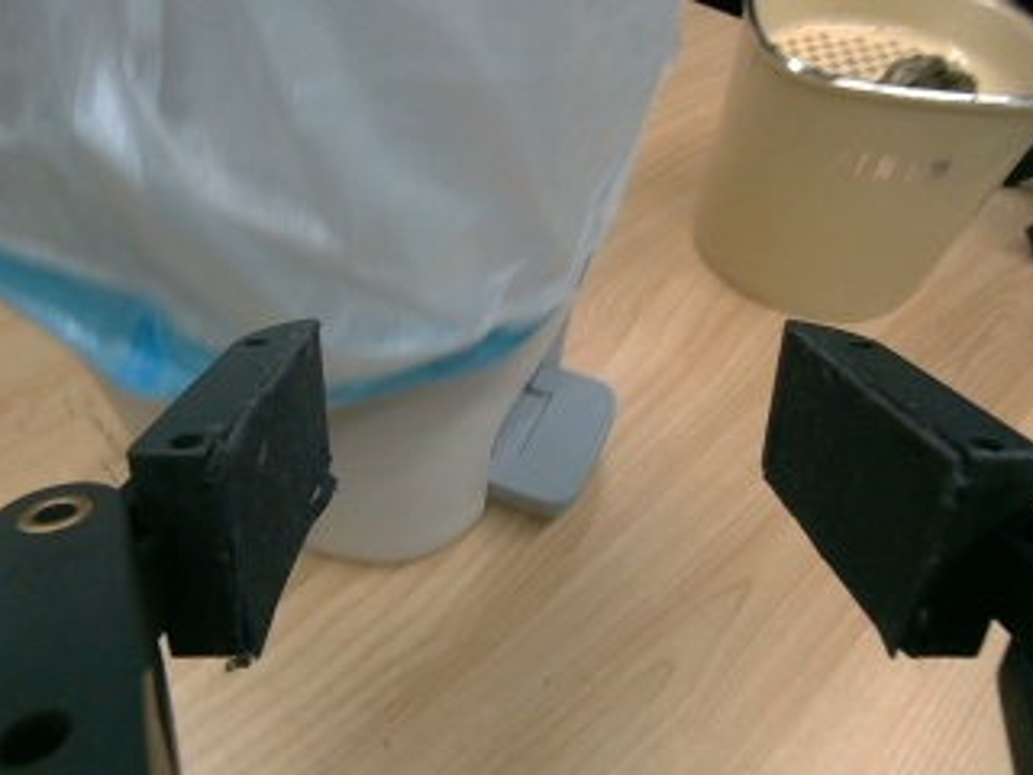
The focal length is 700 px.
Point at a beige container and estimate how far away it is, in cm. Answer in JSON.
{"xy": [860, 166], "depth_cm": 31.5}
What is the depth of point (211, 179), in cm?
12.4
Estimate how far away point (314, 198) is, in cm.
12.7
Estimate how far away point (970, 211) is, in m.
0.34
